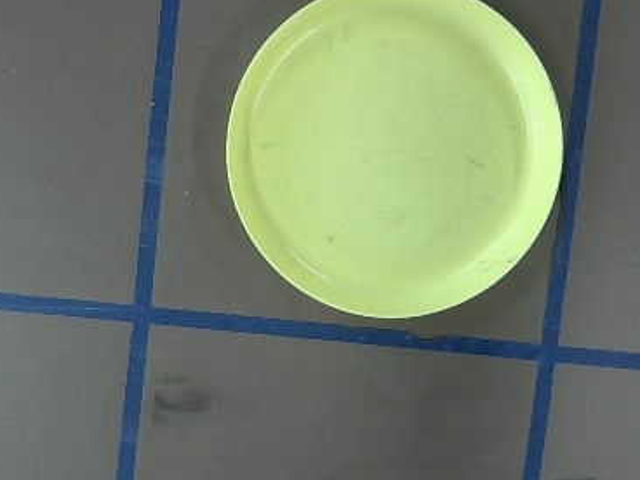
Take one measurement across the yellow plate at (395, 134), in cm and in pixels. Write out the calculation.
Actual size ≈ 18.5 cm
Edges: (226, 148), (560, 148)
Apparent size = 560 - 226 = 334 px
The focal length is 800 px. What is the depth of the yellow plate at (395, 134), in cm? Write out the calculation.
Distance = focal length · actual size / apparent size = 800 · 18.5 / 334 = 44.3 cm
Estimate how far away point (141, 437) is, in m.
0.47
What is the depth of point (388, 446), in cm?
47.2
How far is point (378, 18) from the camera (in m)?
0.45
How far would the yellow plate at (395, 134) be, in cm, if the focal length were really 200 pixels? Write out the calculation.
Distance = focal length · actual size / apparent size = 200 · 18.5 / 334 = 11.1 cm
